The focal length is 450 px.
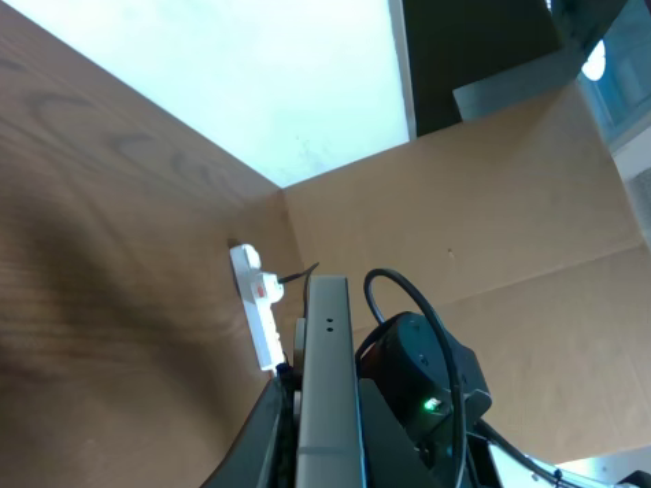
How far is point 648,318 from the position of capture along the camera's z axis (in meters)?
0.938

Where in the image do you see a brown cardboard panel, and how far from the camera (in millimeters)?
(511, 232), 1035 millimeters

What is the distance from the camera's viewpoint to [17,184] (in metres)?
0.372

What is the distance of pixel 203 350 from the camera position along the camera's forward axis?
57.2 cm

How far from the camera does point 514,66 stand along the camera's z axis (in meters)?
1.090

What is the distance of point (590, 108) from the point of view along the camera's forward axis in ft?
3.324

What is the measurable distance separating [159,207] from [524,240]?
81.1 cm

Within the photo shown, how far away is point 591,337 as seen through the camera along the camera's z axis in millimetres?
967

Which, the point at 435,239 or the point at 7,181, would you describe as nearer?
the point at 7,181

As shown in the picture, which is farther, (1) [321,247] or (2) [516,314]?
(1) [321,247]

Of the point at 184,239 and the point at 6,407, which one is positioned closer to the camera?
the point at 6,407

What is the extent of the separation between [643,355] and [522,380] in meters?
0.255

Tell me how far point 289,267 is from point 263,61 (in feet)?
1.753

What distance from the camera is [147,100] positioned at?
638mm

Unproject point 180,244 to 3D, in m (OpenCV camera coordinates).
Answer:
(-0.195, 0.001, 0.603)

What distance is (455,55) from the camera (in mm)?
978

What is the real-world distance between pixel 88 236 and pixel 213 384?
0.801ft

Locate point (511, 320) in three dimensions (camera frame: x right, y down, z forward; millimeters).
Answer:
(431, 176, 1018)
